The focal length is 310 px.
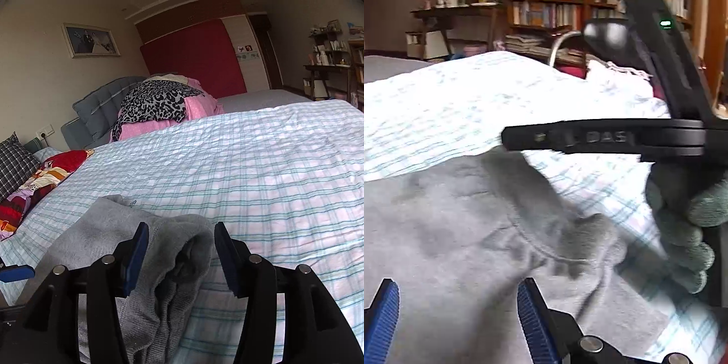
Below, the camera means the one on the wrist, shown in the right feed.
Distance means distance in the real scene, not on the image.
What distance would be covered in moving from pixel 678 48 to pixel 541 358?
0.17 m

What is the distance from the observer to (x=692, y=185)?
181mm

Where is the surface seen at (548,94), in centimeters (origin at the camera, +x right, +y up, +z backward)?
(1.2, 18.7, -64.7)

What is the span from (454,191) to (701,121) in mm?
173

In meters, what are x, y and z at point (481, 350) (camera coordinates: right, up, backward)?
(-0.028, -0.083, -0.133)

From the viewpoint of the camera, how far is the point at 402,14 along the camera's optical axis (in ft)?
11.47

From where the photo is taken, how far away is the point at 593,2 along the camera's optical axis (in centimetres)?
197.6

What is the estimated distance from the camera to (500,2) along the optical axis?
2.48 metres

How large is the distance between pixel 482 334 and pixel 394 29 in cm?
476.2

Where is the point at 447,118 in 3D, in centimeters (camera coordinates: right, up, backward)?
(-17.5, 11.9, -53.0)

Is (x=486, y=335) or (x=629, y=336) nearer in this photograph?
(x=486, y=335)

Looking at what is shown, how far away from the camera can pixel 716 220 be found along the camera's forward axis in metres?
0.17

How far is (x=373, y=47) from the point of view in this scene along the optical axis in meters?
4.32

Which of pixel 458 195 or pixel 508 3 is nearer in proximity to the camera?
pixel 458 195

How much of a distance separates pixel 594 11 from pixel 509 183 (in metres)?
2.25

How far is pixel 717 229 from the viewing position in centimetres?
18.3

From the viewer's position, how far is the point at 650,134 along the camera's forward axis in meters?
0.15

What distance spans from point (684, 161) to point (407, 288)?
0.18 meters

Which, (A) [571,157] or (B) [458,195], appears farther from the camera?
(A) [571,157]

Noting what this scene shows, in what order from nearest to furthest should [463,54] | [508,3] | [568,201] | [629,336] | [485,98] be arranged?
[629,336] < [568,201] < [485,98] < [508,3] < [463,54]

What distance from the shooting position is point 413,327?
135 mm

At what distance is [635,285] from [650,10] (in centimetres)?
19.5

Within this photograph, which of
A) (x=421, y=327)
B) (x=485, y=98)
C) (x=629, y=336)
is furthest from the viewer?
(x=485, y=98)
